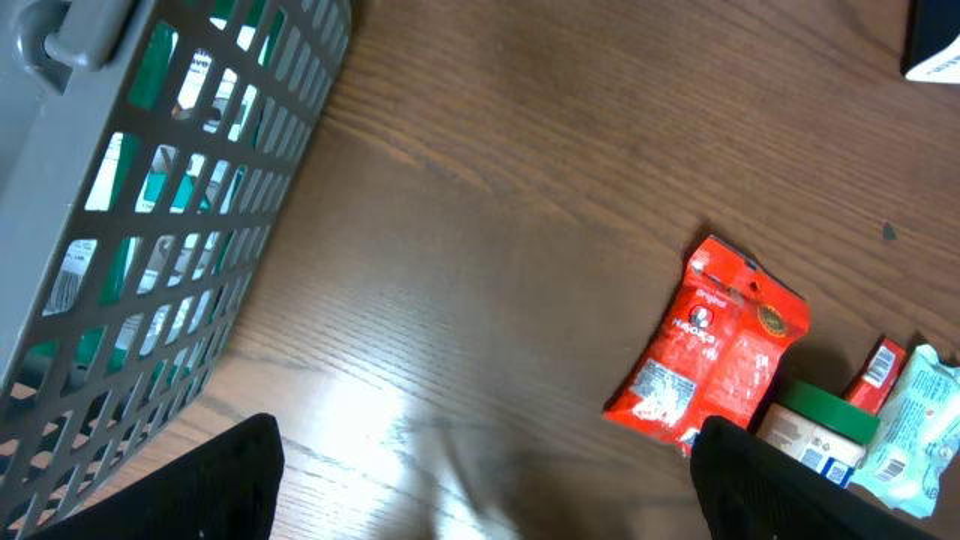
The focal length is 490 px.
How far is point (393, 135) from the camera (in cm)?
38.5
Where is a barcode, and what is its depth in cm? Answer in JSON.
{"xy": [878, 372], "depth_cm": 40.8}
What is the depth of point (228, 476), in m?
0.078
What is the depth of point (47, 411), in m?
0.177
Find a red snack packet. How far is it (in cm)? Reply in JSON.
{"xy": [738, 317], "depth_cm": 37.3}
